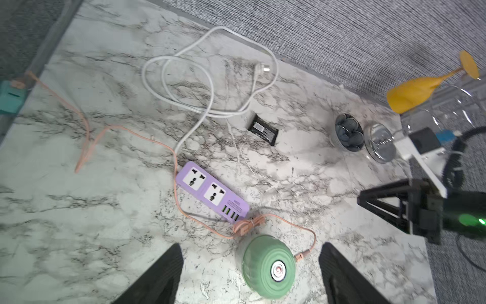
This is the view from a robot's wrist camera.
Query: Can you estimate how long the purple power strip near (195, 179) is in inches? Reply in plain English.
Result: My estimate is 6.1 in.
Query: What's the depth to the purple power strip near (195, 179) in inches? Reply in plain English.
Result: Its depth is about 13.1 in.
